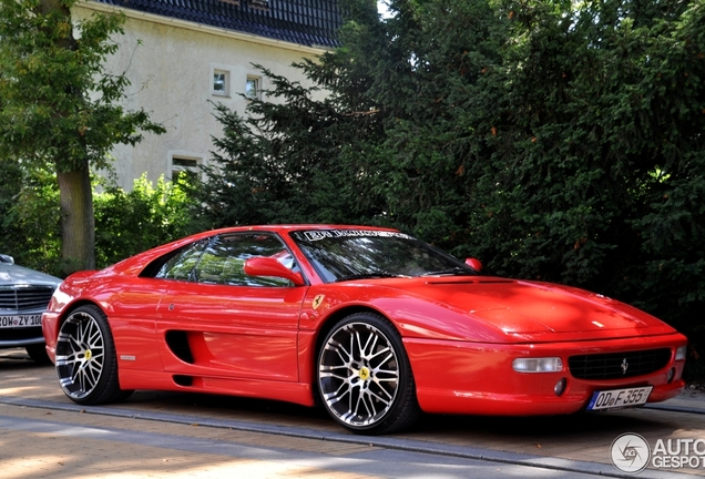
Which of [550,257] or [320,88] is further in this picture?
[320,88]

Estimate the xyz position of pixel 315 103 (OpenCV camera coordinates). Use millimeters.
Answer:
(-475, -1738, 14750)

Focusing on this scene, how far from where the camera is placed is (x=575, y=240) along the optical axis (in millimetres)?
9758

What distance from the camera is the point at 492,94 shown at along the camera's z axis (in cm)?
1077

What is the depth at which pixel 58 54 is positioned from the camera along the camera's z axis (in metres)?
16.2

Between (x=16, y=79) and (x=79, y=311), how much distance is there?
853 centimetres

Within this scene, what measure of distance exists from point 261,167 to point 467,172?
158 inches

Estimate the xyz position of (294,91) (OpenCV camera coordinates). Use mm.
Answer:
(-749, -1903, 14820)

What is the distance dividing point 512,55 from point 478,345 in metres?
4.35

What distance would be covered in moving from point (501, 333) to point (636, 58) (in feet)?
12.5

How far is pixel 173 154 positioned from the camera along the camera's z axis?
29375 mm

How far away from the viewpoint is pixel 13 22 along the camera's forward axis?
1631cm

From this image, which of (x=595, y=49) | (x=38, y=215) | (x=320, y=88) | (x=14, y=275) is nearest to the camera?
(x=595, y=49)

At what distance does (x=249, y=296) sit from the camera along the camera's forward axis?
7.77 metres

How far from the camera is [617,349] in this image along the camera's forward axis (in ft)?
21.9

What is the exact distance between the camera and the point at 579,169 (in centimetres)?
997

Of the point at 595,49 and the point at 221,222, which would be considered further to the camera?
the point at 221,222

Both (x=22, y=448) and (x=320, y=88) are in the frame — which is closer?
(x=22, y=448)

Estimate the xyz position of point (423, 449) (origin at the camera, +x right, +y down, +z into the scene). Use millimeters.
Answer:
(397, 1166, 6398)

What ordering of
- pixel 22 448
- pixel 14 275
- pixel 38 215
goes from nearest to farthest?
1. pixel 22 448
2. pixel 14 275
3. pixel 38 215

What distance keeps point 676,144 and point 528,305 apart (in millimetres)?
3195

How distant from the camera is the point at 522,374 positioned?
20.9 ft

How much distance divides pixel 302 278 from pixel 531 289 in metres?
1.50
